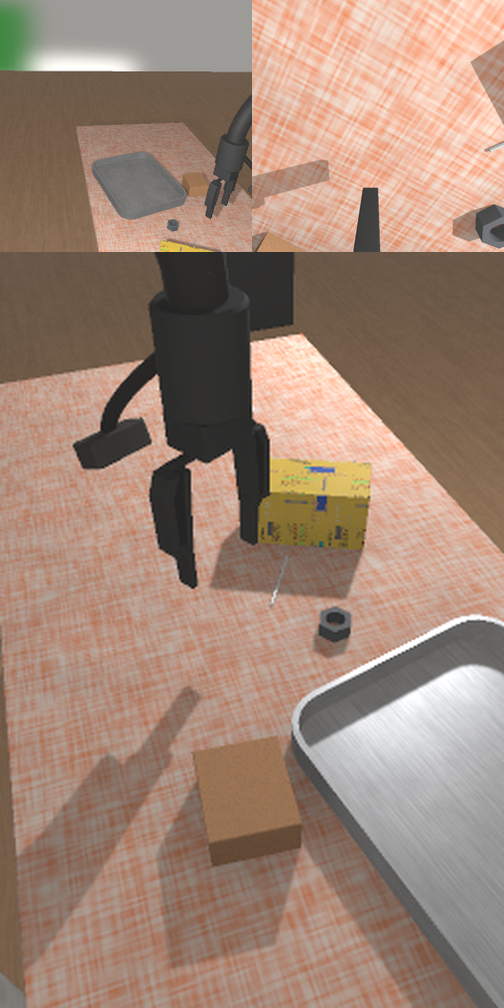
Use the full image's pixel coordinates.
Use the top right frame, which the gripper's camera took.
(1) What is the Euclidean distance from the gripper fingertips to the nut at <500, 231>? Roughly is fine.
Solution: About 15 cm from the nut at <500, 231>.
